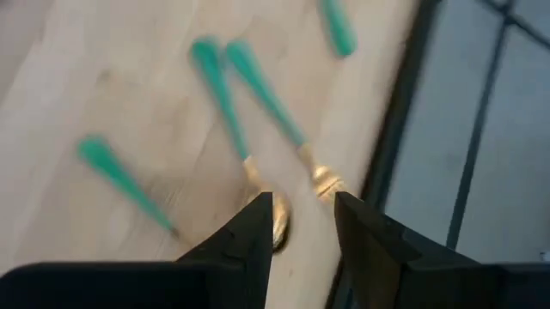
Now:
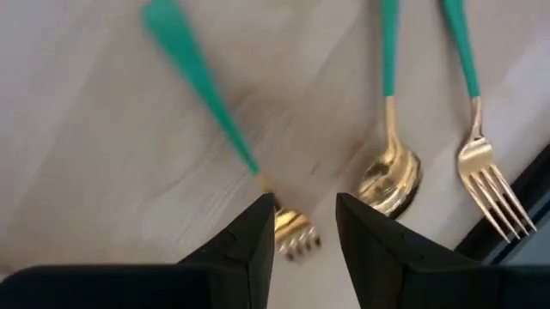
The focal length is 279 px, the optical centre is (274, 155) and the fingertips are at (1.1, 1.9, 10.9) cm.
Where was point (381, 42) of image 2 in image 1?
[230, 128]
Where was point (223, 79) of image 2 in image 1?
[139, 174]
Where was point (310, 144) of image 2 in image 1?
[208, 200]
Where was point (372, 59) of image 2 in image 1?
[229, 139]
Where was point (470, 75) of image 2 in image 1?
[293, 132]
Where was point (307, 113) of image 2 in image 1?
[199, 181]
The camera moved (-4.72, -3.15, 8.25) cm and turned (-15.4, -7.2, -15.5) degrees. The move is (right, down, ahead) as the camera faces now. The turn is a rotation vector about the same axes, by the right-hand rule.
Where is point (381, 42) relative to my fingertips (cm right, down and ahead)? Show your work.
Same point in image 1: (230, 128)
Lens distortion: small
Without the rotation = (230, 128) rotated by (15.4, 7.2, 15.5) degrees = (283, 43)
Disparity in x = 283 - 381 = -98 px
Pixels from centre = 283 - 274 = 9 px
Depth = (focal length * move right - pixels from centre * move ahead) / disparity = (279 * (-4.72) - 9 * 8.25) / (-98) = (-1316.88 - 74.25) / (-98) = -1391.13 / (-98) = 14.2 cm
Right of the camera = (x - centre x) * depth / focal length = (381 - 274) * 14.2 / 279 = 5.4 cm
Down from the camera = (y - centre y) * depth / focal length = (42 - 155) * 14.2 / 279 = -5.8 cm
From the fingertips = (right, down, depth) - fingertips = (5.4, -5.8, 14.2) - (1.1, 1.9, 10.9) = (4.3, -7.7, 3.3) cm
Between the fingers? no
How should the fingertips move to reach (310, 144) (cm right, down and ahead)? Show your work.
Same point in image 1: (208, 200)
Lens distortion: small
Without the rotation = (208, 200) rotated by (15.4, 7.2, 15.5) degrees = (245, 111)
Disparity in x = 245 - 310 = -65 px
Pixels from centre = 245 - 274 = -29 px
Depth = (focal length * move right - pixels from centre * move ahead) / disparity = (279 * (-4.72) - (-29) * 8.25) / (-65) = (-1316.88 - (-239.25)) / (-65) = -1077.63 / (-65) = 16.6 cm
Right of the camera = (x - centre x) * depth / focal length = (310 - 274) * 16.6 / 279 = 2.1 cm
Down from the camera = (y - centre y) * depth / focal length = (144 - 155) * 16.6 / 279 = -0.7 cm
From the fingertips = (right, down, depth) - fingertips = (2.1, -0.7, 16.6) - (1.1, 1.9, 10.9) = (1.0, -2.6, 5.7) cm
Between the fingers? no
